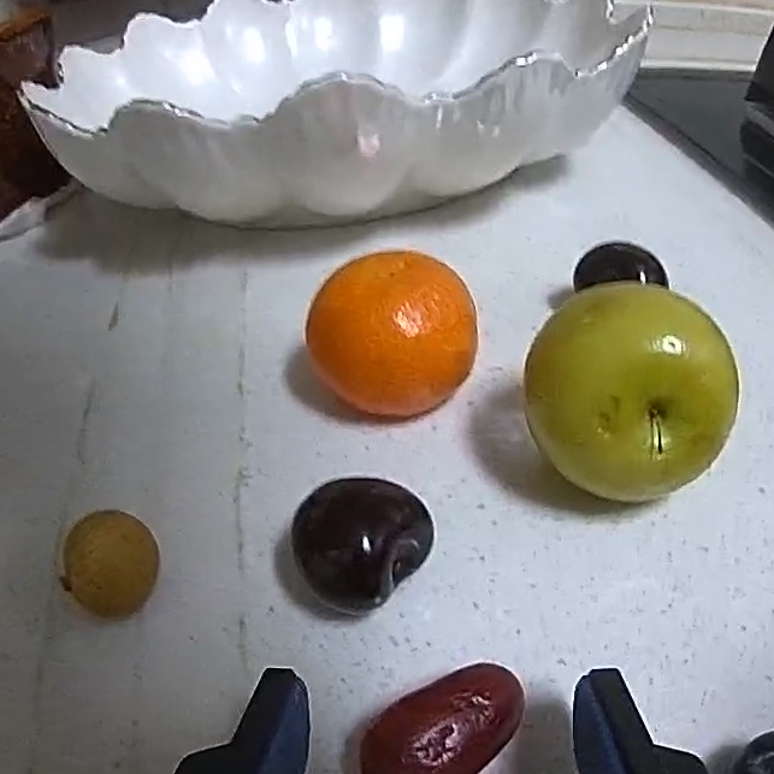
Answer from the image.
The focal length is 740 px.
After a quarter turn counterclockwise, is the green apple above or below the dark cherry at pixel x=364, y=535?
Above.
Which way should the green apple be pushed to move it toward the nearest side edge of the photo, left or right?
Right.
